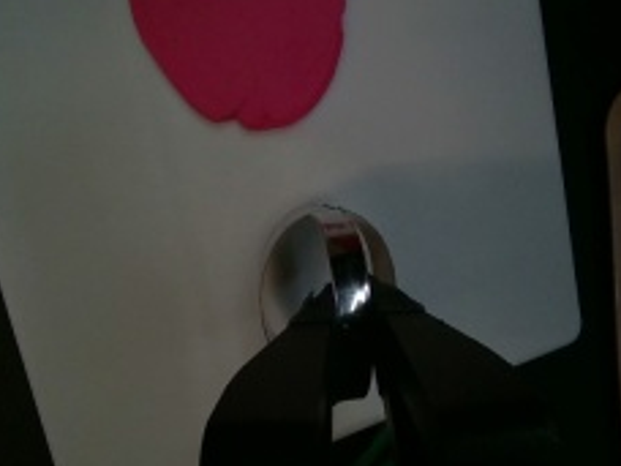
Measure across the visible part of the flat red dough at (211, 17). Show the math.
True size ≈ 9.3 cm
Opposite edges: (134, 17), (341, 17)
Apparent size = 341 - 134 = 207 px
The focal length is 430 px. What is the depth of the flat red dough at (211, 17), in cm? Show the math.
Depth = focal length * true size / apparent size = 430 * 9.3 / 207 = 19.3 cm
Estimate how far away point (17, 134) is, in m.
0.18
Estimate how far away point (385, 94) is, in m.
0.20
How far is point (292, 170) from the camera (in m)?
0.20
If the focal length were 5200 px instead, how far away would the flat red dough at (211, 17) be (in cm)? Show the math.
Depth = focal length * true size / apparent size = 5200 * 9.3 / 207 = 233.6 cm
